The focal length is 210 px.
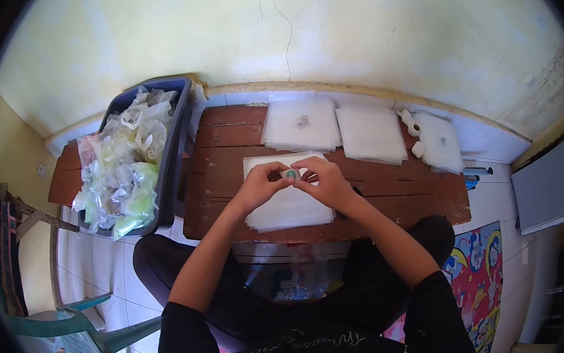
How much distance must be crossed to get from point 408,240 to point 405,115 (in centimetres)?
50.2

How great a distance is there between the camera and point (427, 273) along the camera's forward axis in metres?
0.274

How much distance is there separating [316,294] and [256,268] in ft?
0.846

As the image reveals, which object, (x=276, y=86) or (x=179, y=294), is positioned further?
(x=276, y=86)

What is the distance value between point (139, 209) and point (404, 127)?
819 mm

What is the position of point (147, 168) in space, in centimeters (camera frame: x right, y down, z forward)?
(-31.1, -2.2, 39.7)

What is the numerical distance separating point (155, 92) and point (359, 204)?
2.266 ft

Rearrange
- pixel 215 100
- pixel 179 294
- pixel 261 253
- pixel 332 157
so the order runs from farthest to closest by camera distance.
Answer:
pixel 261 253
pixel 215 100
pixel 332 157
pixel 179 294

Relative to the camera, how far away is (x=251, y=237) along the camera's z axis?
1.674 ft

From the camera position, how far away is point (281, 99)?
0.626 m

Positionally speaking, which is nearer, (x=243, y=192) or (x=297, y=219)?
(x=243, y=192)

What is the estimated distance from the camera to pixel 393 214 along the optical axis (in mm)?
522

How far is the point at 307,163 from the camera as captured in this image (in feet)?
1.300

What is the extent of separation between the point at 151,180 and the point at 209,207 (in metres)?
0.187

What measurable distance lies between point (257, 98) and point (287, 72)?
0.132 meters

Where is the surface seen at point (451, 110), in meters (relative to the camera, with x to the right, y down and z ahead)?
(0.741, -0.301, 0.630)

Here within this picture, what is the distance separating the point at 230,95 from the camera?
62.9cm

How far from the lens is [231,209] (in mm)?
341

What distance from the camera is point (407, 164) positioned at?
572 millimetres

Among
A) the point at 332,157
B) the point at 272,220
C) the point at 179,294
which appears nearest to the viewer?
the point at 179,294

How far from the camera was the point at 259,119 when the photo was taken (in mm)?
624

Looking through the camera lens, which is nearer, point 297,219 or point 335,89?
point 297,219

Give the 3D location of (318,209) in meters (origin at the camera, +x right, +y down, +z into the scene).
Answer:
(0.094, 0.085, 0.514)
